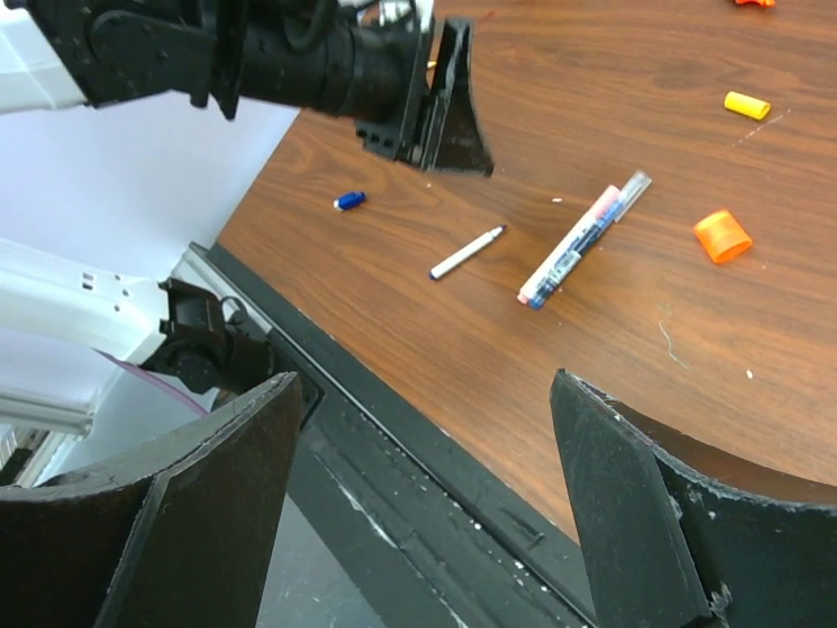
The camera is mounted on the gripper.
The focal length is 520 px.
**Which should a helper touch first if told to work through the objects from left to right in this photo, the slim white-barrelled pen @ [489, 236] or the small yellow cap @ [739, 104]?**
the slim white-barrelled pen

**Claim one: the orange cap @ [719, 232] sits left of the slim white-barrelled pen @ [489, 236]. Claim two: the orange cap @ [719, 232] sits right of the slim white-barrelled pen @ [489, 236]. Which claim is true, the second claim or the first claim?**
the second claim

**Hand placement for shoving the small yellow cap @ [739, 104] toward the gripper: left or right side of it, from the camera's view?**
right

**Would you agree or disagree with calling it a mistake to say the orange cap @ [719, 232] is left of the gripper from the camera's view?**
agree

